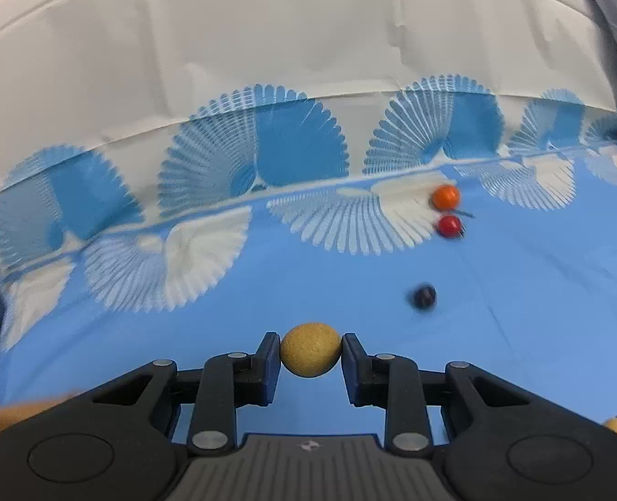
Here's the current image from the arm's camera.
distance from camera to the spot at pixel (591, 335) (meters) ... 0.300
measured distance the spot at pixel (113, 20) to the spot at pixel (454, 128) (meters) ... 0.517
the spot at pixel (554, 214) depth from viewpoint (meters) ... 0.436
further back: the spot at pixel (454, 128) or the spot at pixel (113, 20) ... spot at pixel (454, 128)
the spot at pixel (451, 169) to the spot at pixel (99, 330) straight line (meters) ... 0.570
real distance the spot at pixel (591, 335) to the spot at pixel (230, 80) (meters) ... 0.547
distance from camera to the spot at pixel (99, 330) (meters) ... 0.364
